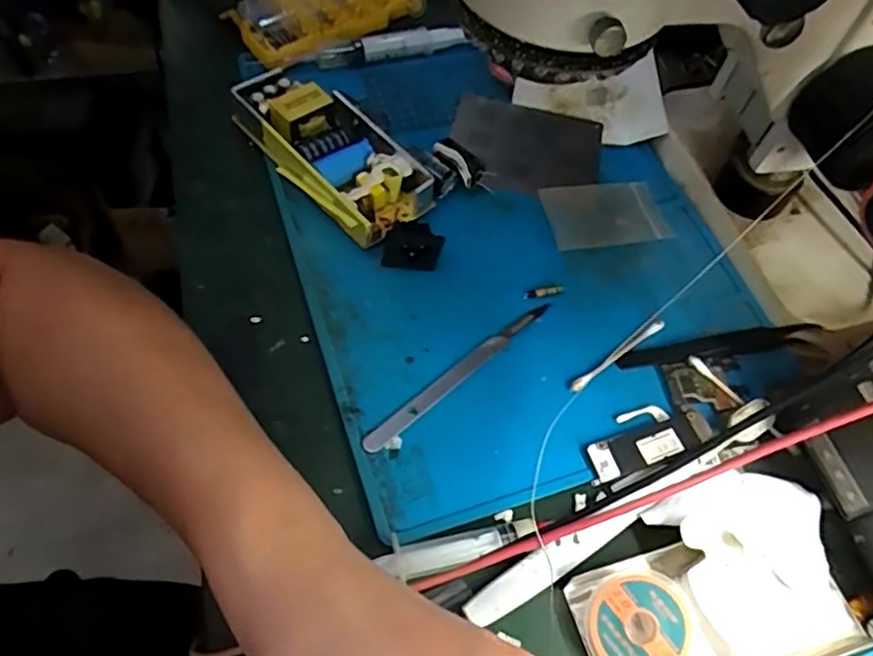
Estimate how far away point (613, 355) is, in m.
0.347
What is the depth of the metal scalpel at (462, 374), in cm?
33.4
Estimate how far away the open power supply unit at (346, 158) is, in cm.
39.5
